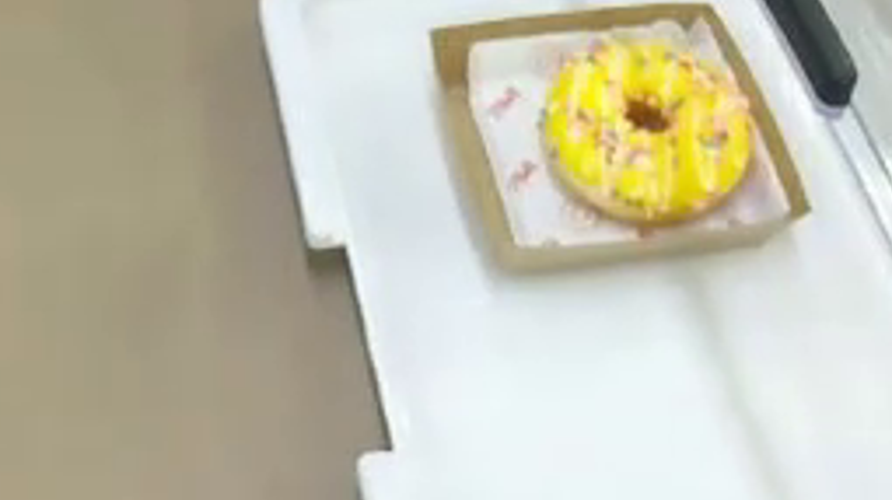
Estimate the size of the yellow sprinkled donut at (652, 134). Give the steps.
Actual span ≈ 9.3 cm
Edges: (543, 131), (750, 131)
Span in pixels = 750 - 543 = 207 px
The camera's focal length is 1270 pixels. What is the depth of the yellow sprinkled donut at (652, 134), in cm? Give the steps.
Depth = focal length * actual span / span in pixels = 1270 * 9.3 / 207 = 57.1 cm
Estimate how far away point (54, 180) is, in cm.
56.9
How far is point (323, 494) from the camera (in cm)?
48.5
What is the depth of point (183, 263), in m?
0.543
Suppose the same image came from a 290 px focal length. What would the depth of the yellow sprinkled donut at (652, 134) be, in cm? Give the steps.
Depth = focal length * actual span / span in pixels = 290 * 9.3 / 207 = 13.0 cm
